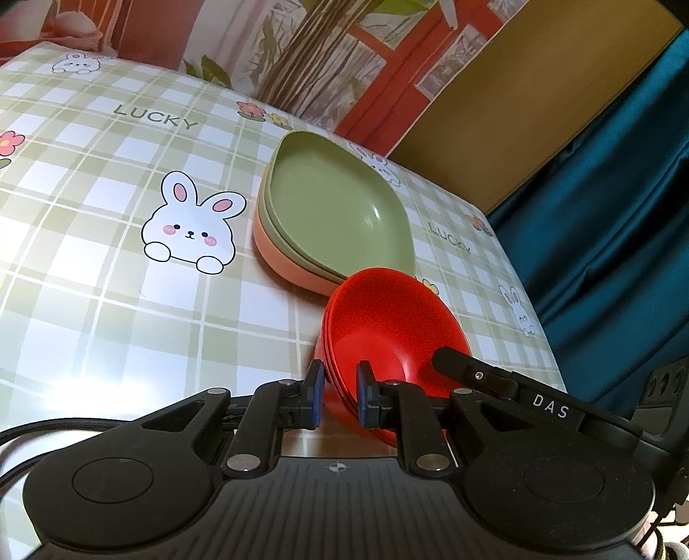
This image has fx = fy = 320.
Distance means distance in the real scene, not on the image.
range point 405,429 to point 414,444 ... 0.7 centimeters.
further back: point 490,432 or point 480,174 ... Point 480,174.
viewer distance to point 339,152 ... 26.8 centimeters.
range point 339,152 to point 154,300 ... 19.7 centimeters.
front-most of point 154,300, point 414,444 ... Point 414,444.
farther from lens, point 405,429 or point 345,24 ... Point 345,24.
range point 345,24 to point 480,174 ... 38.4 centimeters.
